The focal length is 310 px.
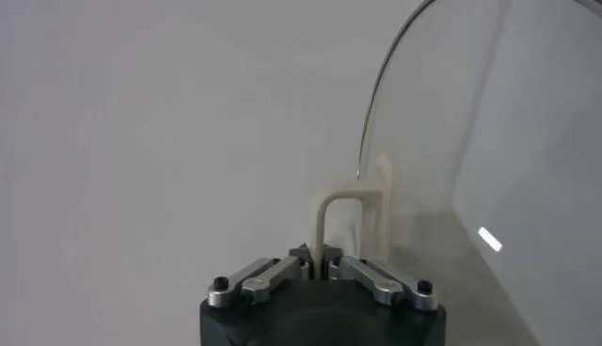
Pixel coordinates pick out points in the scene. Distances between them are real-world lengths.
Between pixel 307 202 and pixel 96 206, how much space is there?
444 mm

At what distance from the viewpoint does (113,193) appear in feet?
2.060

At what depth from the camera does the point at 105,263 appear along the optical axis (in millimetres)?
711

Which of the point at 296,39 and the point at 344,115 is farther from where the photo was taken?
the point at 344,115

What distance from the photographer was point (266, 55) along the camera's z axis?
487 millimetres

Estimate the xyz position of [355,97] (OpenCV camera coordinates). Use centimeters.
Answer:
(8.8, -12.8, 51.5)

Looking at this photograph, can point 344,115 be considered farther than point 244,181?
No

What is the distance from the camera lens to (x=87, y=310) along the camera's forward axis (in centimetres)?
76.7

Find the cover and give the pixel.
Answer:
[451,141]

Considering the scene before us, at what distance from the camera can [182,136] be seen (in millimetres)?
564

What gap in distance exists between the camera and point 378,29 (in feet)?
1.512

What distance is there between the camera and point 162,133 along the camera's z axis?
0.562 metres

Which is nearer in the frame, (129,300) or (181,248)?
(181,248)

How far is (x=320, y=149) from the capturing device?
0.568m

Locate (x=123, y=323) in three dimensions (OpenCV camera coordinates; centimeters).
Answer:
(-45.4, 38.0, 77.8)

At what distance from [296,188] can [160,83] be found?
308mm

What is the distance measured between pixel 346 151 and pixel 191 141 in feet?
0.939

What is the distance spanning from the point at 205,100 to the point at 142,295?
0.521 m
